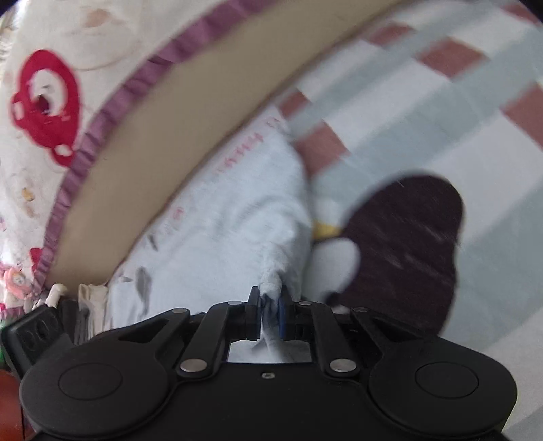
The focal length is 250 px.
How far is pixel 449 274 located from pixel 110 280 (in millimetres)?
831

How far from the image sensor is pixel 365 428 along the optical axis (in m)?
0.035

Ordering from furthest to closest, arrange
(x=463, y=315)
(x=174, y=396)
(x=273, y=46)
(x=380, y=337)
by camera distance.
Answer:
(x=273, y=46) → (x=463, y=315) → (x=380, y=337) → (x=174, y=396)

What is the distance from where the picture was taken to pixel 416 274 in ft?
0.422

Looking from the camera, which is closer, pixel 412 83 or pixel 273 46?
pixel 412 83

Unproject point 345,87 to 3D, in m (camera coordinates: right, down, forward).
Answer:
(0.090, -0.165, 0.249)

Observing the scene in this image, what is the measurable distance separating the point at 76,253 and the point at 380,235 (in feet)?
2.482

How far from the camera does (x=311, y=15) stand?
0.284m

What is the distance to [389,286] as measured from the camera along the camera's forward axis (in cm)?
13.8

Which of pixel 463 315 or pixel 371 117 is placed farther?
pixel 371 117

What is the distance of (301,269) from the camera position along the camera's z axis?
0.564 feet

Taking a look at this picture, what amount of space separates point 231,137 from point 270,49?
0.551ft

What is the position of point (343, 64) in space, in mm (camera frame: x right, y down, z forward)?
(102, -224, 276)

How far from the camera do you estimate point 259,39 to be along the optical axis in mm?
309

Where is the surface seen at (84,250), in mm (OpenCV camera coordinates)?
(-514, 58, 567)

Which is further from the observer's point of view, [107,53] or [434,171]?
[107,53]

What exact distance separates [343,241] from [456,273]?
83 mm

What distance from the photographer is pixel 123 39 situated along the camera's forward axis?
25.6 centimetres

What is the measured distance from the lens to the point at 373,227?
0.524 feet

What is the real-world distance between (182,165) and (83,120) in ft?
0.721

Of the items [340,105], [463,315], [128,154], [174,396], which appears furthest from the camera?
[128,154]

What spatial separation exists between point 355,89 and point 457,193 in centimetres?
17.5

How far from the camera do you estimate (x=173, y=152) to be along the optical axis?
16.92 inches
